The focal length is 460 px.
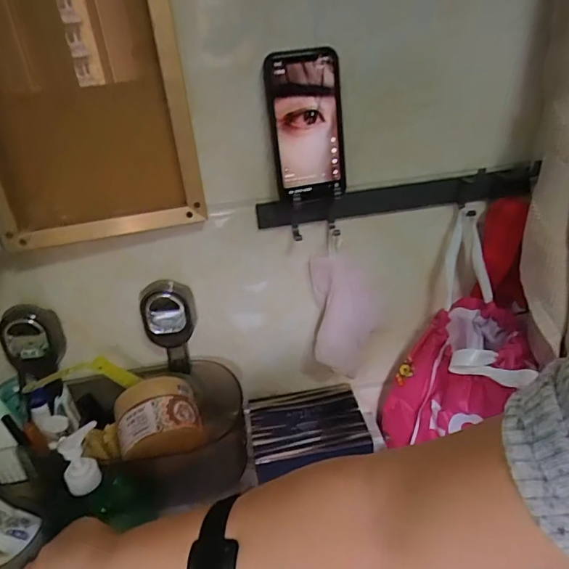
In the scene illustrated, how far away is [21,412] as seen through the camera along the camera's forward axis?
0.519m

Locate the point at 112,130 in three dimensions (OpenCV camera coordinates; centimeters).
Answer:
(-18.3, -16.4, 49.2)

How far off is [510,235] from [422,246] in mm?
122

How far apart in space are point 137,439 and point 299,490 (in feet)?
0.845

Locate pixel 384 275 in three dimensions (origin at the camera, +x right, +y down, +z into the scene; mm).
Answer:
(132, -12, 608)

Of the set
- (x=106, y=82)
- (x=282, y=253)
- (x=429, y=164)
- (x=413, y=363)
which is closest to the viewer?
(x=106, y=82)

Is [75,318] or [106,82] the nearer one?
[106,82]

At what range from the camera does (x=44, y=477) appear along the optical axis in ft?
1.707

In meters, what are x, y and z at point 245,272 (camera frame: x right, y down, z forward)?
(-0.049, -0.015, 0.583)

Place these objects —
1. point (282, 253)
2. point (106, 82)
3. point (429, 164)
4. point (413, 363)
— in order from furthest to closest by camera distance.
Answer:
point (429, 164) → point (413, 363) → point (282, 253) → point (106, 82)

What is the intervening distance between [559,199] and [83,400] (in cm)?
60.9

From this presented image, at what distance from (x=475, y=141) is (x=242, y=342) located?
1.663ft

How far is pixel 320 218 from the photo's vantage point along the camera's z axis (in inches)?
21.83

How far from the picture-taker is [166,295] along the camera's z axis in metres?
0.545

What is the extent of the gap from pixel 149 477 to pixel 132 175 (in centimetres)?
34.6

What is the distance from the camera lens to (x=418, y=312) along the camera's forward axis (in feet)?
2.122

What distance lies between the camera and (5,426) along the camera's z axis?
0.485 metres

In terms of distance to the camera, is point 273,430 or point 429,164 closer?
point 273,430

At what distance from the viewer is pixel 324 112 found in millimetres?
487

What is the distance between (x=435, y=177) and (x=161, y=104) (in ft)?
1.072

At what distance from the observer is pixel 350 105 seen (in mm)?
515

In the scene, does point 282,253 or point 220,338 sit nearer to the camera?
point 282,253

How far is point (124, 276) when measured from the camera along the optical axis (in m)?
0.568
